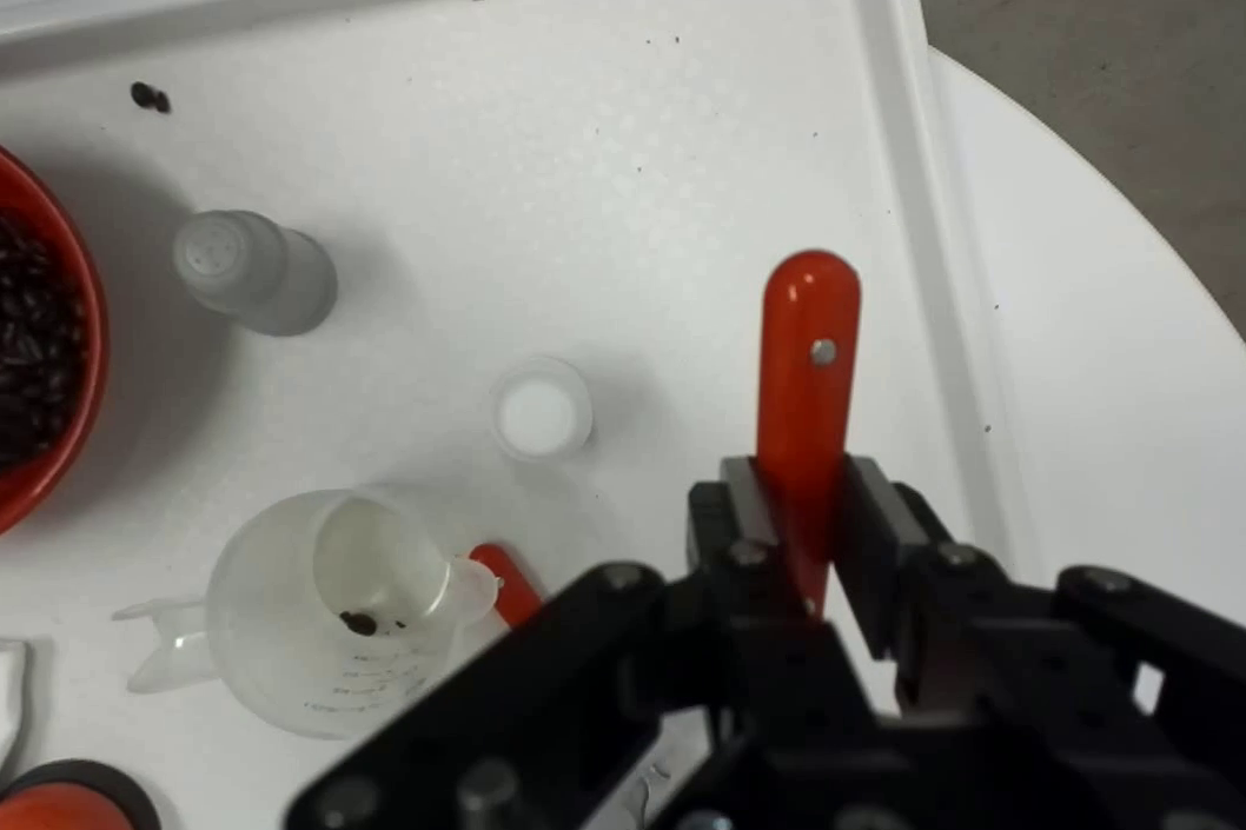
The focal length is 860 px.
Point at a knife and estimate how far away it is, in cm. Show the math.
Pixel: (809, 389)
Edge pixels: (757, 426), (845, 432)
Size in the image = sqrt((845 - 757)^2 + (432 - 426)^2) = 88 px
True size ≈ 1.7 cm
Distance from the camera = focal length * true size / size in the image = 860 * 1.7 / 88 = 16.6 cm
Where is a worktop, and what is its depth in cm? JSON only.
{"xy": [1119, 471], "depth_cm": 40.3}
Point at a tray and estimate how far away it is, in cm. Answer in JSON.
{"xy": [614, 177], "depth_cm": 37.2}
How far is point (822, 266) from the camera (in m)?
0.153
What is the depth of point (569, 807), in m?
0.104
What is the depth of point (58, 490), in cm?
35.7
